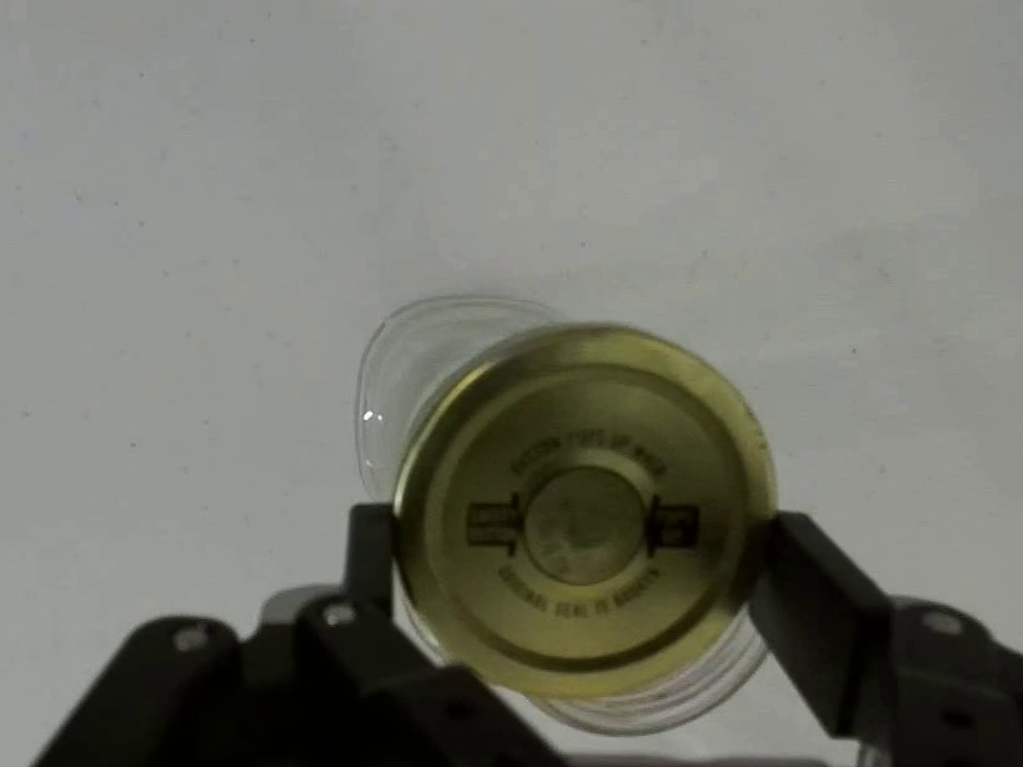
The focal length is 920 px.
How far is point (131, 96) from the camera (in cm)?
29.6
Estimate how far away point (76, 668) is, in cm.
34.1
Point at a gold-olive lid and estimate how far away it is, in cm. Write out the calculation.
Pixel: (587, 466)
Opposite edges: (525, 693), (638, 331)
Span in the image = √((638 − 525)² + (693 − 331)²) = 379 px
True span ≈ 6.7 cm
Distance from the camera = focal length × true span ÷ span in the image = 920 × 6.7 ÷ 379 = 16.3 cm
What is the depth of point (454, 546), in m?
0.159
